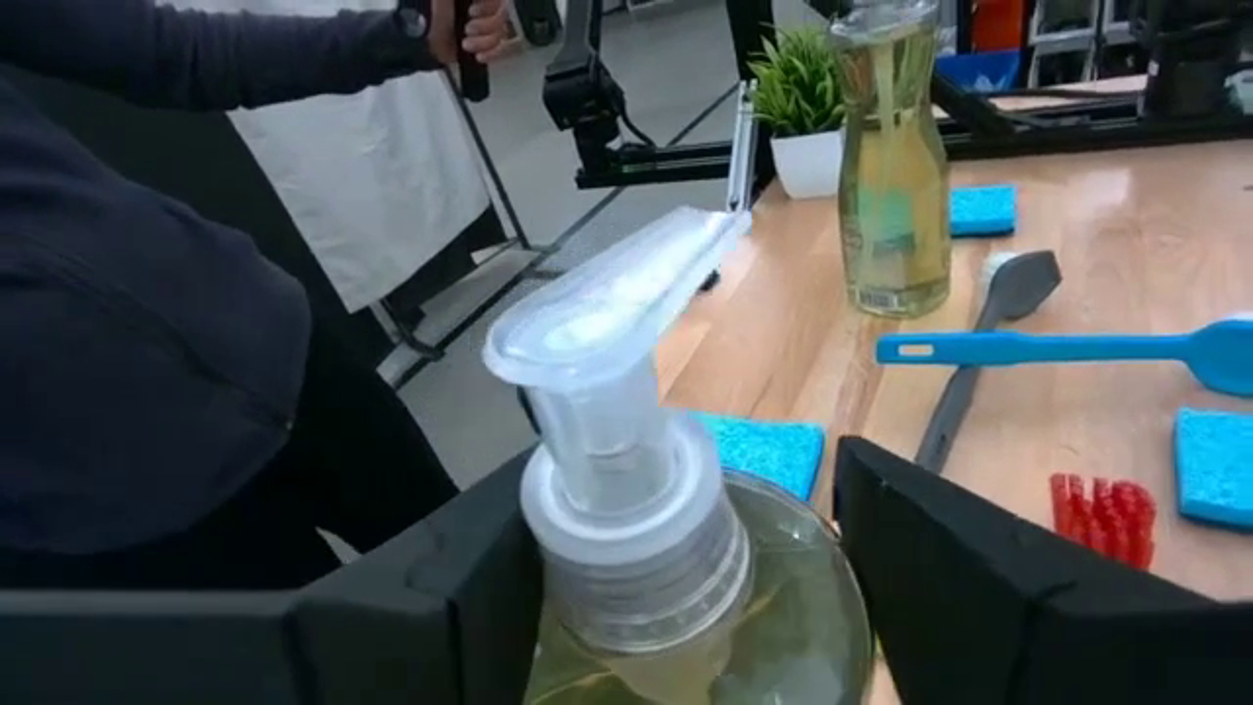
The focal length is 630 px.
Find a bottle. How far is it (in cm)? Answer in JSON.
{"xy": [893, 173], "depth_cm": 40.4}
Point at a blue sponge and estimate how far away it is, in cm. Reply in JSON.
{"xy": [1210, 431], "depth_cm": 29.5}
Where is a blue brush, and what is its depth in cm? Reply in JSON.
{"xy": [1216, 349], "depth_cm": 32.0}
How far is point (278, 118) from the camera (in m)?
1.962
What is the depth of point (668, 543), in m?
0.074
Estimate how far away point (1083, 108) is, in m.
0.588
